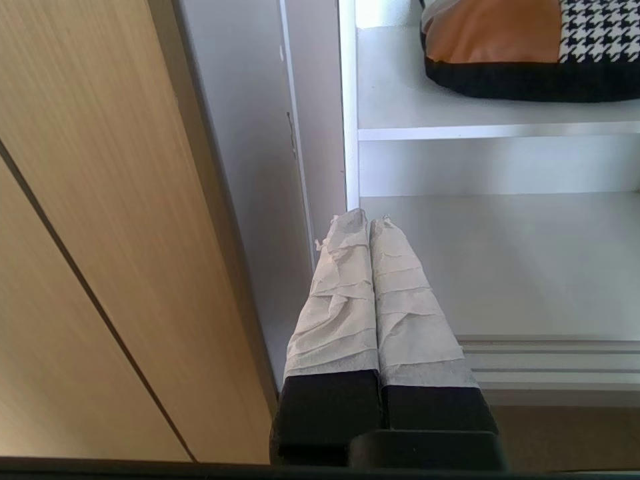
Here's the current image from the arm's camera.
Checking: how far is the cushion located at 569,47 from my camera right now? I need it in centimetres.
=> 53.5 centimetres from the camera.
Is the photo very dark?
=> No, the scene is lit well enough to see clearly.
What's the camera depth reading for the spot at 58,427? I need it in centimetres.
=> It's about 69.6 centimetres away.
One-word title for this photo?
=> Shelves
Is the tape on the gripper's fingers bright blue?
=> No, the tape on the gripper's fingers is whitish.
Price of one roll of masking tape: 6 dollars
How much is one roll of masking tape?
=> One roll of masking tape costs 6 dollars.
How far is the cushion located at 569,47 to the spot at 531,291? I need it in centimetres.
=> approx 52.8 centimetres
